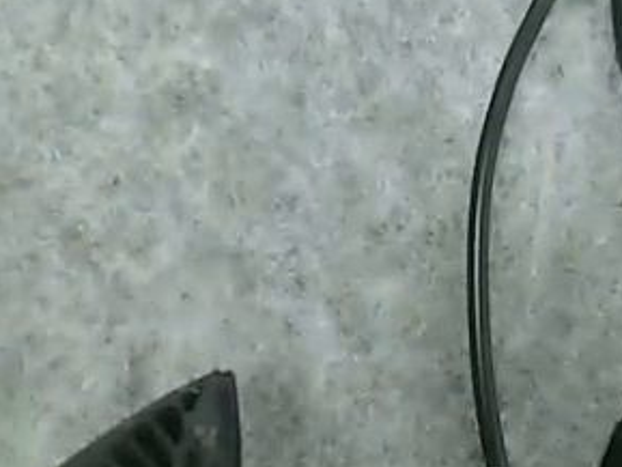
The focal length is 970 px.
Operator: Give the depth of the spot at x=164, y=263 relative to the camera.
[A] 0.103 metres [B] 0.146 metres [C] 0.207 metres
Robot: B
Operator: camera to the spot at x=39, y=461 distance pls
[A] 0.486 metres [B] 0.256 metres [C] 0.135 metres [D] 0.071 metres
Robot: C
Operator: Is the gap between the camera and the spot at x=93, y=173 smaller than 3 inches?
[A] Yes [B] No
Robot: B
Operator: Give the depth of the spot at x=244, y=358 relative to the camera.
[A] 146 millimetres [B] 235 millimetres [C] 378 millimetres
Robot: A
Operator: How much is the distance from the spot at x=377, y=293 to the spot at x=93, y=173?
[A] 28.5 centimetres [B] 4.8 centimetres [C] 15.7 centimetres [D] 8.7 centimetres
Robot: B
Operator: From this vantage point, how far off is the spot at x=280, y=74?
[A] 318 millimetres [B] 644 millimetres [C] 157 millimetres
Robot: C
